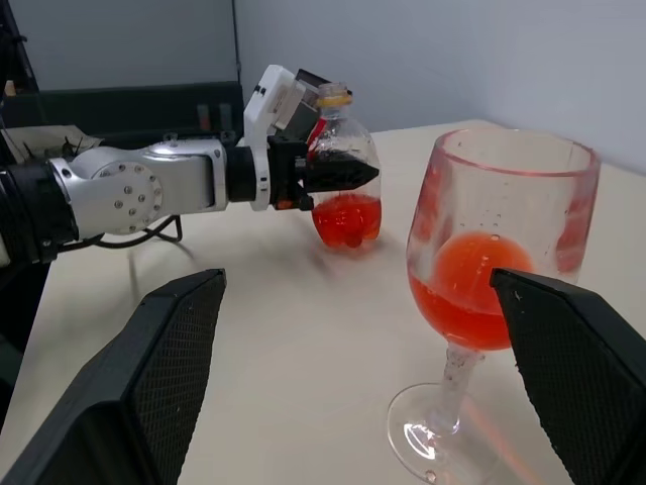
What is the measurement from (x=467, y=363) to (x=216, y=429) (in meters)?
0.149

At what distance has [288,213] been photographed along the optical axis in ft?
1.540

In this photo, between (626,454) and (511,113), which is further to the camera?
(511,113)

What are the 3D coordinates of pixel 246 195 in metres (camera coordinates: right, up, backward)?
(-0.061, 0.042, -0.344)

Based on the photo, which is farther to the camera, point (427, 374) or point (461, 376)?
point (427, 374)

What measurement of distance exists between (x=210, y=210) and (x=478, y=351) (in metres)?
0.244

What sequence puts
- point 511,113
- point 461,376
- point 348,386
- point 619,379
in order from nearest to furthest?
point 619,379
point 461,376
point 348,386
point 511,113

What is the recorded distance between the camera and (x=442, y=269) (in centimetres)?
15.6

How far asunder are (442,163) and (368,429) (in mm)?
167

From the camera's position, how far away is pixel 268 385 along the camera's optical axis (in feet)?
0.859

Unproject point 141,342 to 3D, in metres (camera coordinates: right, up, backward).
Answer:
(-0.029, -0.016, -0.065)

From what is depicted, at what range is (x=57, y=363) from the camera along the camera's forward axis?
0.277m

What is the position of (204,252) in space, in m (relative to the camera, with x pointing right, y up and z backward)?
(-0.114, -0.008, -0.399)

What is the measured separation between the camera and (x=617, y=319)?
70 mm

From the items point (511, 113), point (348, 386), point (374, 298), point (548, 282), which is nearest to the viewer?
point (548, 282)

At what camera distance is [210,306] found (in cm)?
9.1

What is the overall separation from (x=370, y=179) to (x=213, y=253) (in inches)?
6.72

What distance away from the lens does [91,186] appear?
0.272 m

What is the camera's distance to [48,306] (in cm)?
32.6

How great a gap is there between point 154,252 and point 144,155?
5.13 inches

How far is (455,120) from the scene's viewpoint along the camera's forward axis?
91.8 centimetres

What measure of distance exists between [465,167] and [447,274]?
0.138 ft
